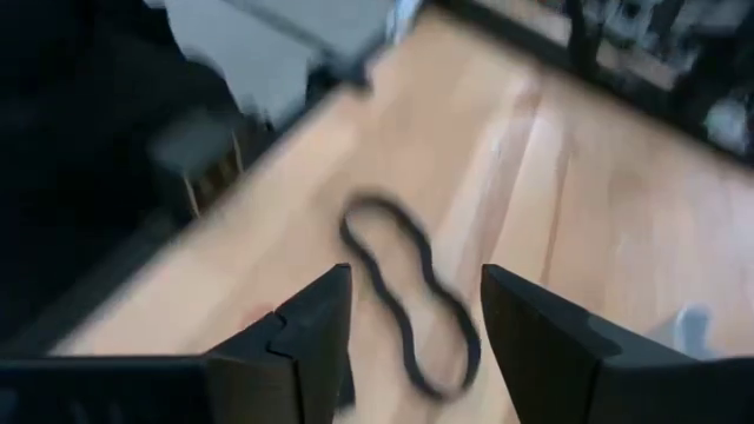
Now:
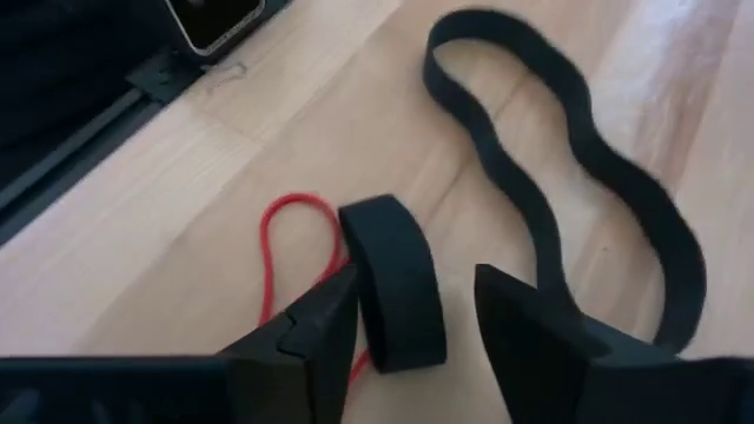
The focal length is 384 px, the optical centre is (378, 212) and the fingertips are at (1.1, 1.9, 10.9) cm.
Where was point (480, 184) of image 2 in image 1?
[372, 301]
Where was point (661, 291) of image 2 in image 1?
[465, 362]
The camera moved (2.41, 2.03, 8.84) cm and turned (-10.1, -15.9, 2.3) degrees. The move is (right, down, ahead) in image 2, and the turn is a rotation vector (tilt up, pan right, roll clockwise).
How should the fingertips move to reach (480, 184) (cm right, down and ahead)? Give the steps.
Same point in image 1: (372, 301)
Lens distortion: small
Corrected for the turn = (372, 301) rotated by (10.1, 15.9, -2.3) degrees = (482, 231)
Shift in y = 231 - 184 = 47 px
Pixels from centre = 231 - 212 = 19 px
Depth = (focal length * move down - pixels from centre * move ahead) / shift = (384 * 2.03 - 19 * 8.84) / 47 = (779.52 - 167.96) / 47 = 611.56 / 47 = 13.0 cm
Right of the camera = (x - centre x) * depth / focal length = (480 - 378) * 13.0 / 384 = 3.5 cm
Down from the camera = (y - centre y) * depth / focal length = (184 - 212) * 13.0 / 384 = -0.9 cm
From the fingertips = (right, down, depth) - fingertips = (3.5, -0.9, 13.0) - (1.1, 1.9, 10.9) = (2.4, -2.8, 2.1) cm
Would closing now pinch that exact spot? no
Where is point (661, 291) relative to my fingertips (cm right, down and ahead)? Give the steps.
Same point in image 1: (465, 362)
Lens distortion: small
Corrected for the turn = (465, 362) rotated by (10.1, 15.9, -2.3) degrees = (585, 294)
Shift in x = 585 - 661 = -76 px
Pixels from centre = 585 - 378 = 207 px
Depth = (focal length * move right - pixels from centre * move ahead) / shift = (384 * 2.41 - 207 * 8.84) / (-76) = (925.44 - 1829.88) / (-76) = -904.44 / (-76) = 11.9 cm
Right of the camera = (x - centre x) * depth / focal length = (661 - 378) * 11.9 / 384 = 8.8 cm
Down from the camera = (y - centre y) * depth / focal length = (291 - 212) * 11.9 / 384 = 2.4 cm
From the fingertips = (right, down, depth) - fingertips = (8.8, 2.4, 11.9) - (1.1, 1.9, 10.9) = (7.7, 0.5, 1.0) cm
Would closing now pinch that exact spot? no
